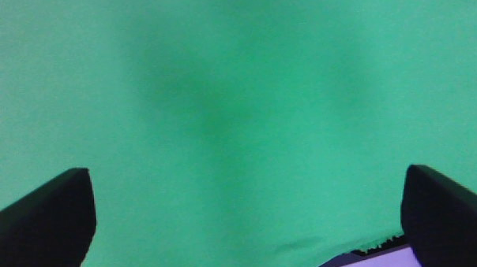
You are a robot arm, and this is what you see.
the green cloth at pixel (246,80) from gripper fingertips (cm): 14.8
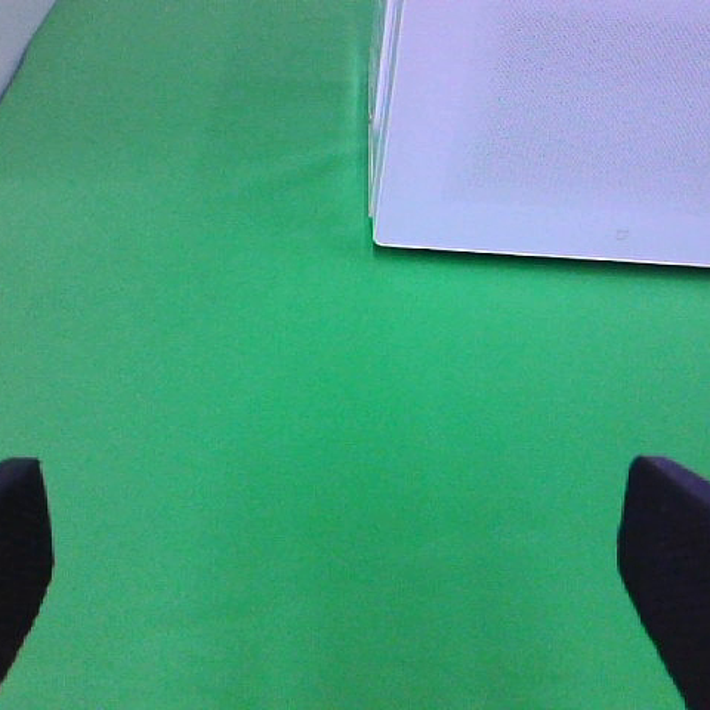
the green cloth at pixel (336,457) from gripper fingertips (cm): 27.9
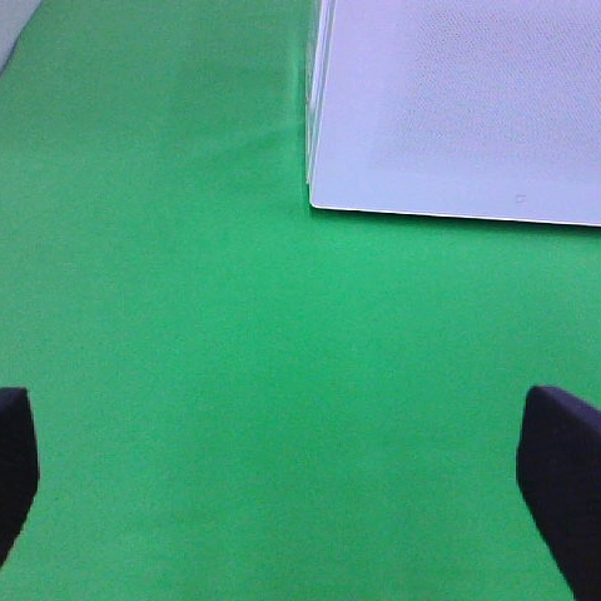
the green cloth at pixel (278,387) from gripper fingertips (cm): 27.9
